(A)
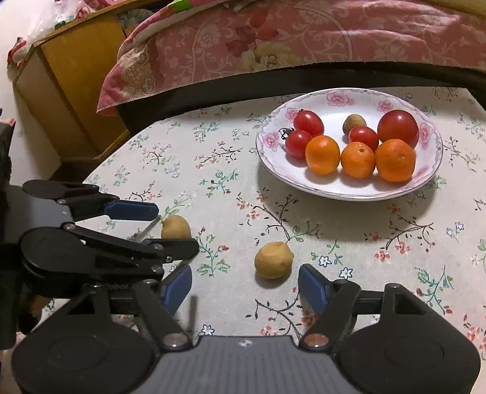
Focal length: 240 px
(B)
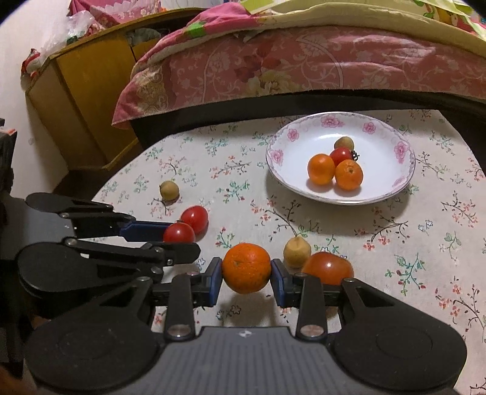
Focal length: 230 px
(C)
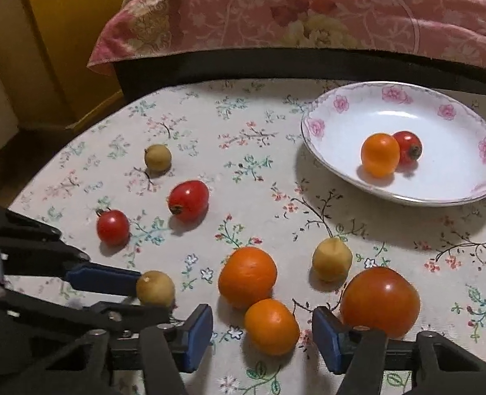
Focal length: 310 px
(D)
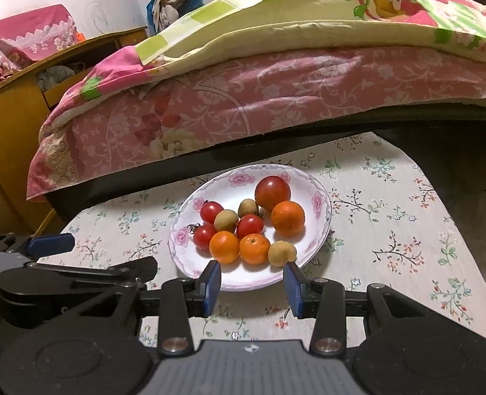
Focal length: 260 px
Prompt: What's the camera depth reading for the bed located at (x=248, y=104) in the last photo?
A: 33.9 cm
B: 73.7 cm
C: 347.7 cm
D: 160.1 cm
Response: A

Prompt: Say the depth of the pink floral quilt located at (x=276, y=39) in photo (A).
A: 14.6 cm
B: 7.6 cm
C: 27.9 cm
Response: C

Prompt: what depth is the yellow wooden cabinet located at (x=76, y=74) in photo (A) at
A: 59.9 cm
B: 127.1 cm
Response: A

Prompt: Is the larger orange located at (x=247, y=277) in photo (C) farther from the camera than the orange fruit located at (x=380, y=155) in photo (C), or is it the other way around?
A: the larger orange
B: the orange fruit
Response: B

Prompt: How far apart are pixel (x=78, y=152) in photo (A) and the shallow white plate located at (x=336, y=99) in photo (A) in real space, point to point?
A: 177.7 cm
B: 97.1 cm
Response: B

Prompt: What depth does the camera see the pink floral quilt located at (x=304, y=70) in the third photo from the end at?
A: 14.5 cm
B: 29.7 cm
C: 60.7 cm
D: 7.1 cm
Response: B

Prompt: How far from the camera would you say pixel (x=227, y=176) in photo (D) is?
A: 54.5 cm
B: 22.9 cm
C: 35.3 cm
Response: C

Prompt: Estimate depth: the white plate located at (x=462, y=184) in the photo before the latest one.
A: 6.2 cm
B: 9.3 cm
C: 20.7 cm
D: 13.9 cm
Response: C

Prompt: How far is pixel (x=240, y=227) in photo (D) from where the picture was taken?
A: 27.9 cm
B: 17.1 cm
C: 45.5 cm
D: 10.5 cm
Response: A

